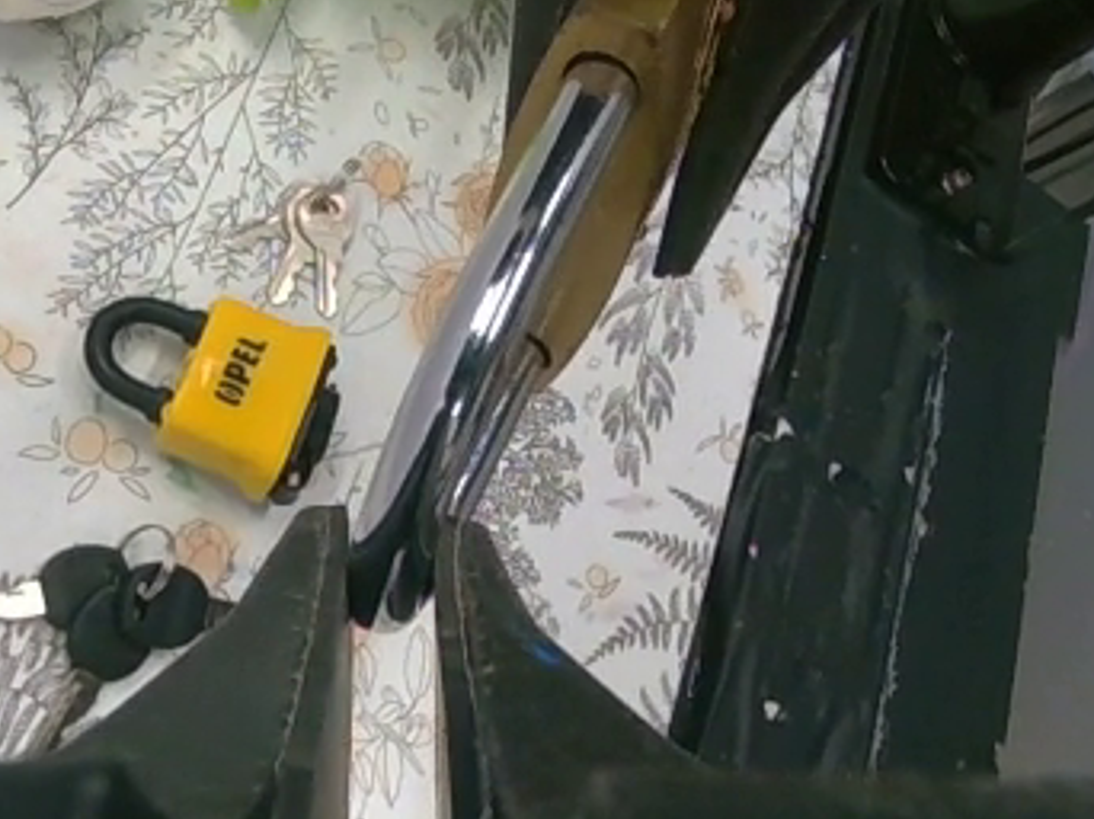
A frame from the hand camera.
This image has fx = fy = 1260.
A ruler laid along the padlock @ (251, 411) would read about 2.7 inches.
In reality, the padlock @ (251, 411) is 1.8 inches wide.
